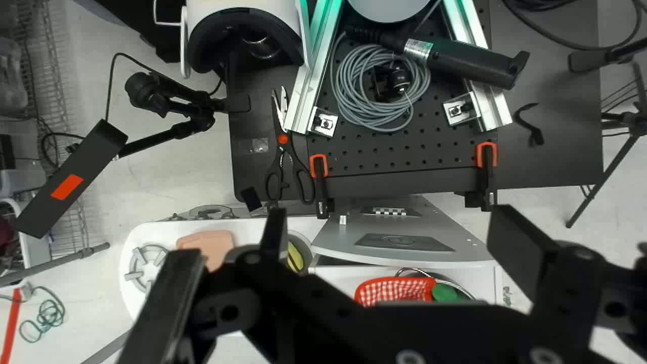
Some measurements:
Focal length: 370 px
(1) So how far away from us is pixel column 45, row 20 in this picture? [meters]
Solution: approx. 1.44 m
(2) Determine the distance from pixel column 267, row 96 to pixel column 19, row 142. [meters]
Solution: approx. 1.21 m
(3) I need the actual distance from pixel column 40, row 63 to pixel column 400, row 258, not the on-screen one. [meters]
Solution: approx. 1.63 m
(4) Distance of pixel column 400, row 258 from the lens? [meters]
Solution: approx. 0.47 m
